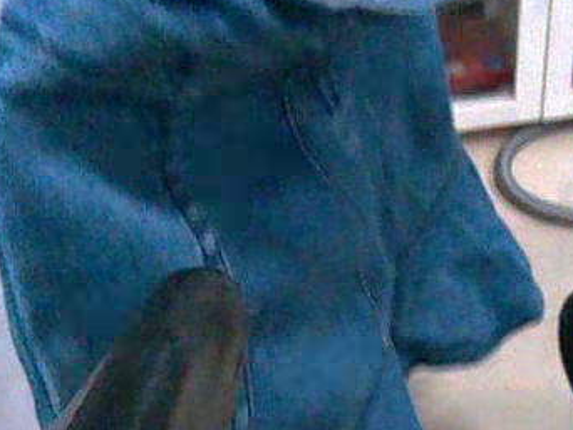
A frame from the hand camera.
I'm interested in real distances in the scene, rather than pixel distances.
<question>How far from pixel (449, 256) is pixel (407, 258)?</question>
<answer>about 0.039 m</answer>
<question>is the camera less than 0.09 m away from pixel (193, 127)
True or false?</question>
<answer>false</answer>
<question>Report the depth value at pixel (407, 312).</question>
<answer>about 0.474 m</answer>
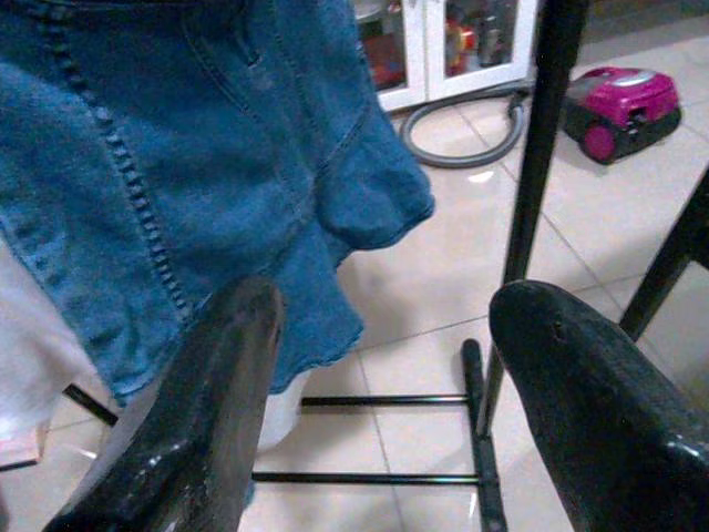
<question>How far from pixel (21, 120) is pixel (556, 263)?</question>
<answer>about 0.916 m</answer>
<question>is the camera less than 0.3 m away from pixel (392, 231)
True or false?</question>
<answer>false</answer>
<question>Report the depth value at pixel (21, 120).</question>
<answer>about 0.177 m</answer>
